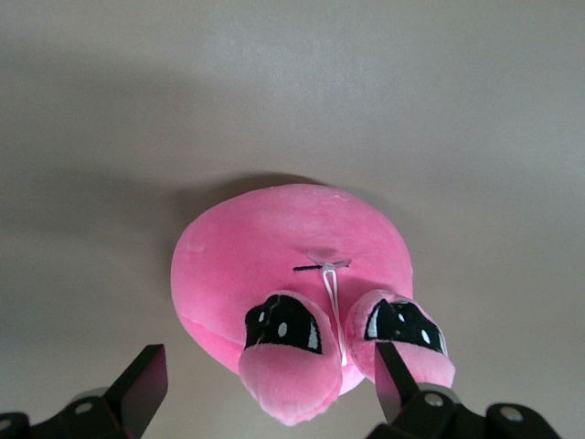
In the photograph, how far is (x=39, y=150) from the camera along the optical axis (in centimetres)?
26.6

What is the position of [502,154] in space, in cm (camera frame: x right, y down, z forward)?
(20.4, -6.6, 34.4)

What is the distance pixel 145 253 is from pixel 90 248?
0.044 metres

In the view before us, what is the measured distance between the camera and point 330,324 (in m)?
0.180

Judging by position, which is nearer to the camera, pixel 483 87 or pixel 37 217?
pixel 37 217

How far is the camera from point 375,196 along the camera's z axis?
0.335 metres

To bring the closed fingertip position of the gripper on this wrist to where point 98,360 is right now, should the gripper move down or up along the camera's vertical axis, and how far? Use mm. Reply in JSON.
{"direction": "down", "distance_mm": 77}

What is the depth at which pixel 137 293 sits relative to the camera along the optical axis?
0.325 metres

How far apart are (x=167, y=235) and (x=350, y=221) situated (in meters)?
0.165

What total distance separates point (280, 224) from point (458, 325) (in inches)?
12.11

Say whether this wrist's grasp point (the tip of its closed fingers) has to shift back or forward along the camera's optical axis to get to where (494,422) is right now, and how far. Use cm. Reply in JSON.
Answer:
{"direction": "back", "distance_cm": 7.1}

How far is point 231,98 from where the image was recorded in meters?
0.278

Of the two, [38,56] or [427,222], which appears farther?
[427,222]

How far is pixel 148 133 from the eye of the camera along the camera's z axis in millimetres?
276

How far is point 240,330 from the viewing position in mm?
199

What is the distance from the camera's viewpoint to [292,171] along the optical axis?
12.20 inches

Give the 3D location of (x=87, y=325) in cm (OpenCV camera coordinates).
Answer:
(-19.4, 9.7, 32.7)

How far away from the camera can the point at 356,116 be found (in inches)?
11.91

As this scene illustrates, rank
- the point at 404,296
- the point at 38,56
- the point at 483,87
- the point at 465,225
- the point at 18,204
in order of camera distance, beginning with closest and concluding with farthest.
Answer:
the point at 404,296
the point at 38,56
the point at 18,204
the point at 483,87
the point at 465,225

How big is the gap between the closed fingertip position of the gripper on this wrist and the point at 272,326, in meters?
0.011

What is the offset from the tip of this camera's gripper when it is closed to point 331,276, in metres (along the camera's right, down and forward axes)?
(0.032, -0.028, 0.040)

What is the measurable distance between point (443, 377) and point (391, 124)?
21.4 centimetres

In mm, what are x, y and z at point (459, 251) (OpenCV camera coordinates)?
(177, 33, 379)

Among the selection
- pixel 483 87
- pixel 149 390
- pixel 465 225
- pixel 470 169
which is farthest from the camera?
pixel 465 225

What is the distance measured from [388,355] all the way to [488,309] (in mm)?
353

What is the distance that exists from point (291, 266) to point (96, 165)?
184mm

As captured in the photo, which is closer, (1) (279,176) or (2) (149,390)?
(2) (149,390)
